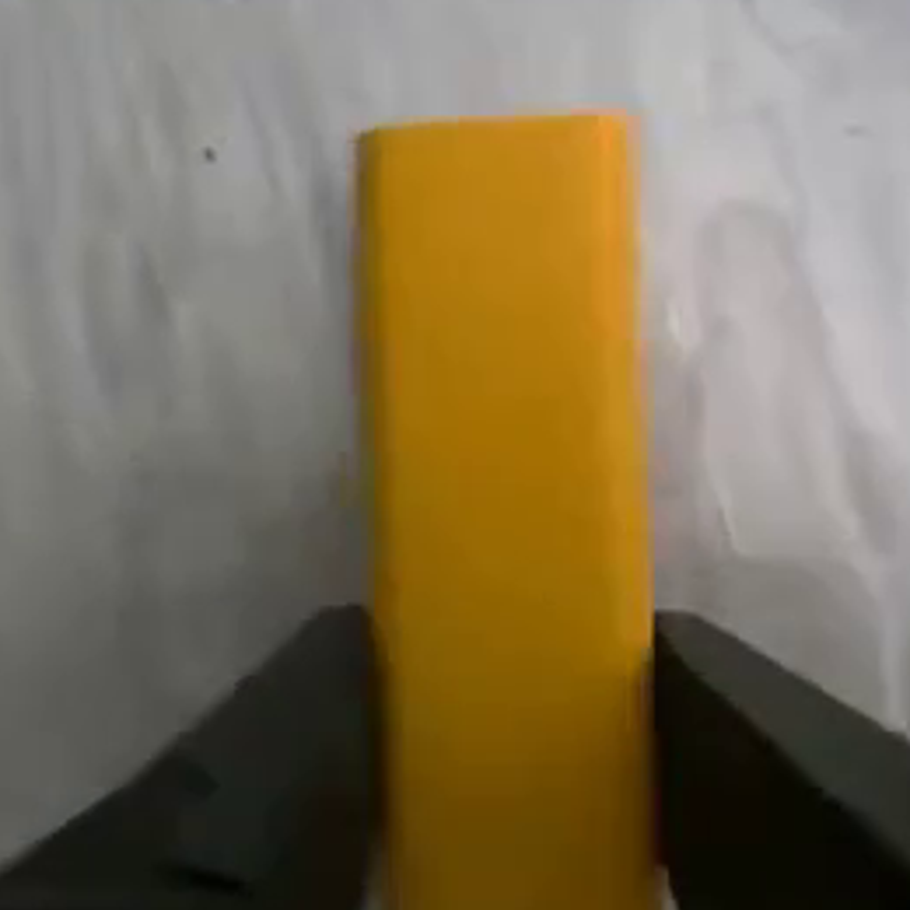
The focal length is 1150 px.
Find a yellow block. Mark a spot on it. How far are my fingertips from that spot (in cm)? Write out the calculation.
Where the fingertips would meet: pixel (504, 662), depth ≈ 10.9 cm
Yellow block: pixel (491, 197), depth ≈ 9.3 cm
Ahead = object depth - fingertip depth = 9.3 - 10.9 = -1.6 cm
Right of the fingertips ≈ -0.3 cm
Down from the fingertips ≈ -4.0 cm
Straight-line distance = √(ahead² + right² + down²) = √((-1.6)² + (-0.3)² + (-4.0)²) = 4.3 cm
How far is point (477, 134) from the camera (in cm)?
9.3
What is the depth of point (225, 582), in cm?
10.8
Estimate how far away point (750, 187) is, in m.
0.102
